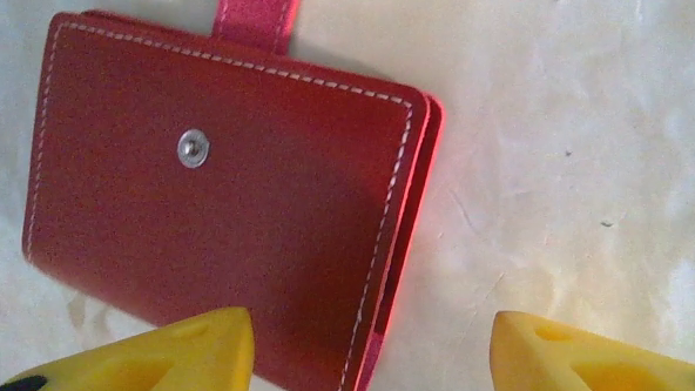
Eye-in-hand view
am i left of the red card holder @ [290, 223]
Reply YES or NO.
NO.

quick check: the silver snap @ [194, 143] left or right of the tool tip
Left.

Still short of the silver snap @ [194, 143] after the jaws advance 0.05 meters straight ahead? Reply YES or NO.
NO.

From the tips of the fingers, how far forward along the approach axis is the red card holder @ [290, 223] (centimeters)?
1.8 centimeters.

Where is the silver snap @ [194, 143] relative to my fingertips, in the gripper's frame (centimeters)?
Left: 4.2 centimeters, up: 2.9 centimeters, forward: 3.1 centimeters.

